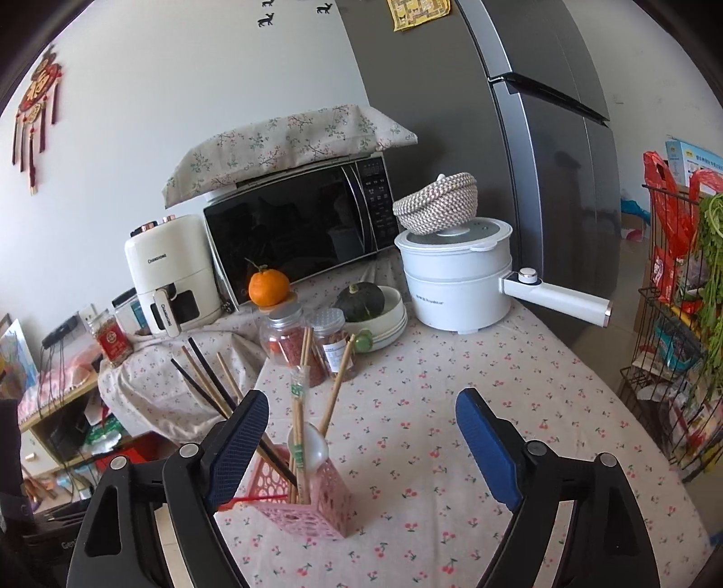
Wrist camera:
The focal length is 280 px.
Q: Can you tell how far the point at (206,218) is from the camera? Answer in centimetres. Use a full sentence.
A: From the viewpoint of this photo, the point at (206,218) is 49.5 centimetres away.
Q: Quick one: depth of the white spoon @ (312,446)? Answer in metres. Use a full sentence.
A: The depth of the white spoon @ (312,446) is 0.210 metres.
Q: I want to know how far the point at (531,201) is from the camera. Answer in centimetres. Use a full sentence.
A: The point at (531,201) has a depth from the camera of 48.2 centimetres.
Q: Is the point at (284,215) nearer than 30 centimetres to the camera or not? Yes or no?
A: no
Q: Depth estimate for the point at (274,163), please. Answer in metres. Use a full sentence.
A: In this image, the depth of the point at (274,163) is roughly 0.499 metres.
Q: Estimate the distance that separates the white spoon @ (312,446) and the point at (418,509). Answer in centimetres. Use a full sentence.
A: The actual distance between the white spoon @ (312,446) and the point at (418,509) is close to 15.1 centimetres.
